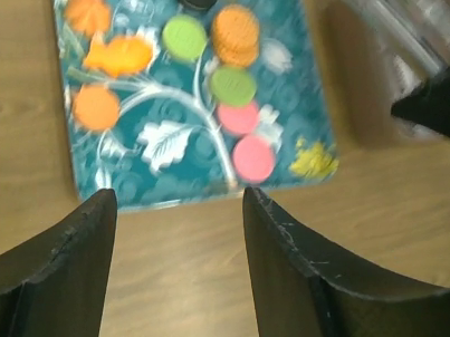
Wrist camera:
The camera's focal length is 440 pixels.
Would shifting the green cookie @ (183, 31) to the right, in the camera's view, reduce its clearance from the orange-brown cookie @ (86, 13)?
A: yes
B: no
B: no
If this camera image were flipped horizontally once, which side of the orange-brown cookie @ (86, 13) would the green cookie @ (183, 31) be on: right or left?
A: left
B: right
A: left
